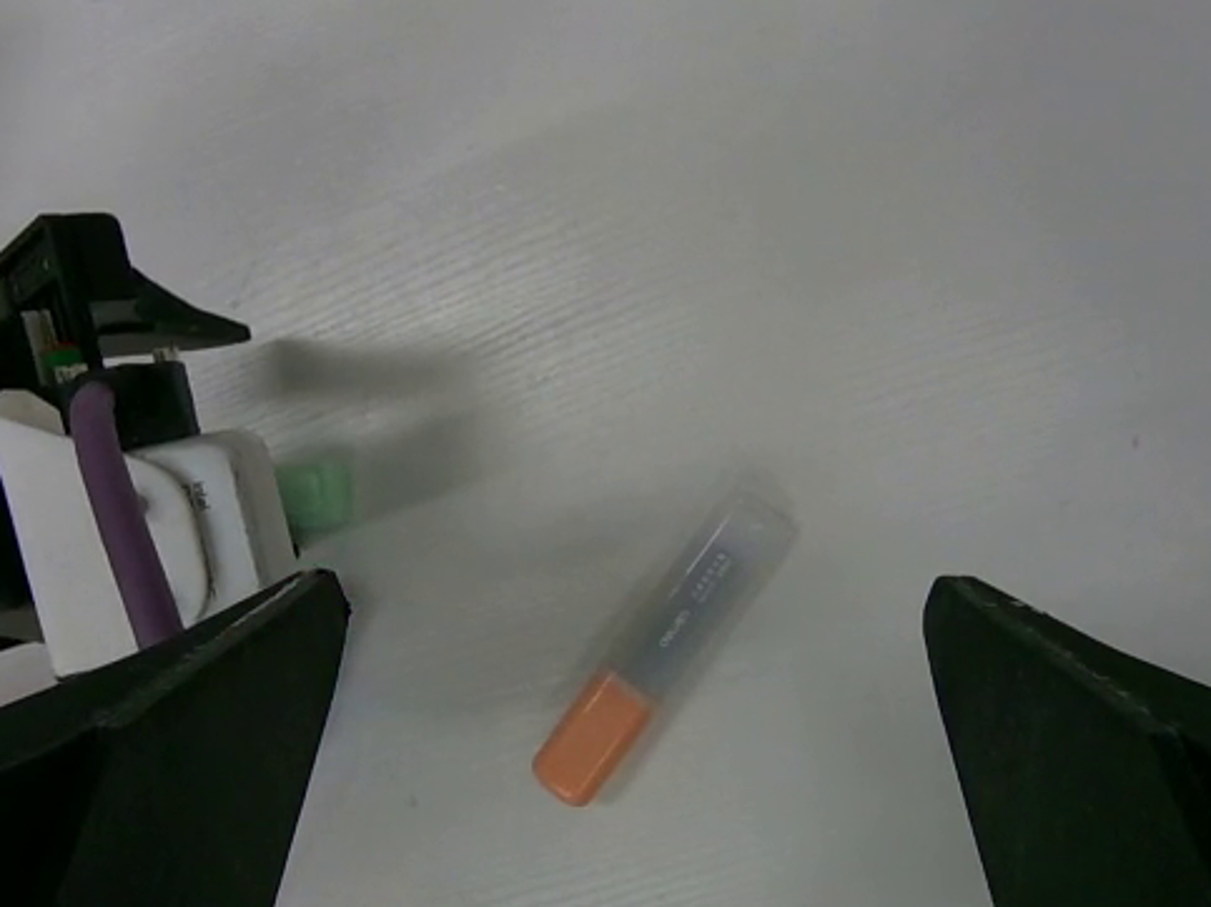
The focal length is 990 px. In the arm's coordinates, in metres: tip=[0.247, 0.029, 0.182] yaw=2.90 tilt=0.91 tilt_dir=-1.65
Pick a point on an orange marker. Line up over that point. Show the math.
Orange marker: at (723, 567)
Going straight down, the gripper lands at: (751, 540)
Error right in the picture ≈ -0.009 m
Error up in the picture ≈ -0.009 m
Picture right, in the arm's axes = (cos(yaw), sin(yaw)) = (cos(2.90), sin(2.90)) = (-0.971, 0.239)
Picture up, in the arm's axes = (-sin(yaw), cos(yaw)) = (-0.239, -0.971)
Move = error right × picture right + error up × picture up = -0.009 × (-0.971, 0.239) + (-0.009) × (-0.239, -0.971) = (0.011, 0.007) m
New position = tip + move = (0.247, 0.029) + (0.011, 0.007) = (0.258, 0.036) m
Length of the move = √(0.011² + 0.007²) = 0.013 m
Lined up already (within 0.02 m)? 0.013 < 0.02, so yes
